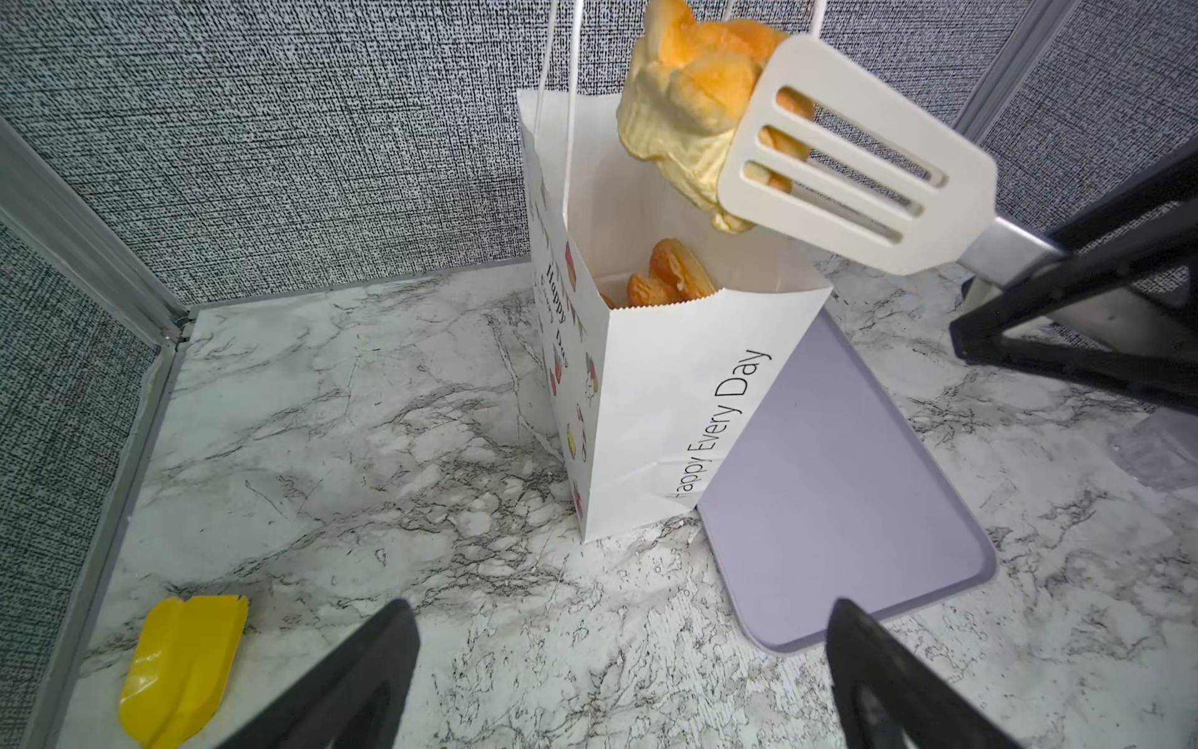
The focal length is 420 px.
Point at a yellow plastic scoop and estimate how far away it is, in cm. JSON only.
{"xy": [172, 693], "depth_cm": 30.0}
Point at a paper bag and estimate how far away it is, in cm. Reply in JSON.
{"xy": [659, 376], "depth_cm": 22.0}
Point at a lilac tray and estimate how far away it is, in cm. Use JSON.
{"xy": [833, 513], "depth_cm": 41.6}
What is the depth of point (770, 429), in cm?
46.5
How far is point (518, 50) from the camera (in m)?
0.454
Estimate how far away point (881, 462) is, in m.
0.451
